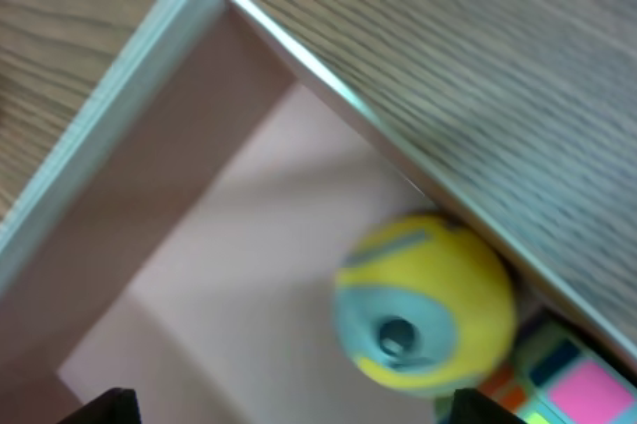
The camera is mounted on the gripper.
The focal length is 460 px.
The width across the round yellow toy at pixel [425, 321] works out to 0.05 metres.
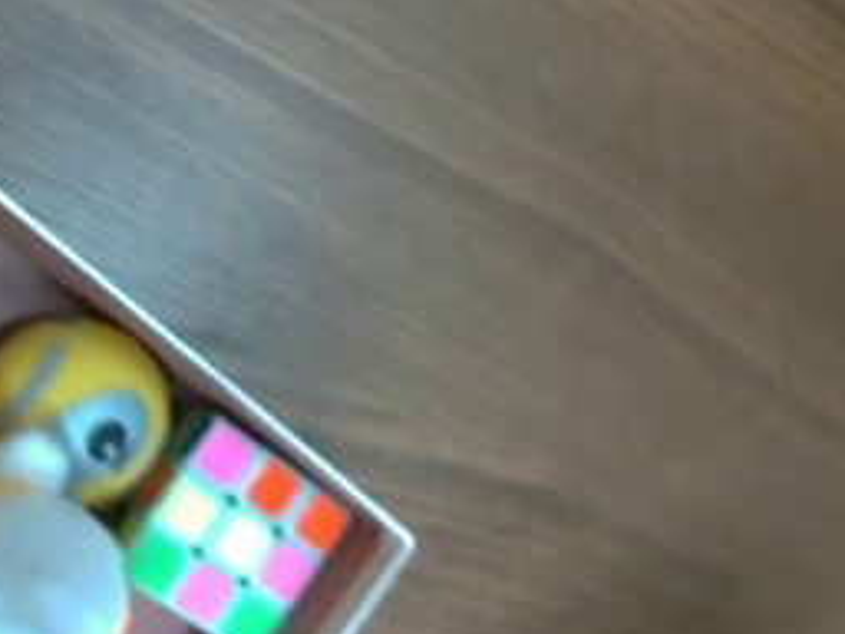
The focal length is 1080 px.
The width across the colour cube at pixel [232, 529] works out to 0.06 metres.
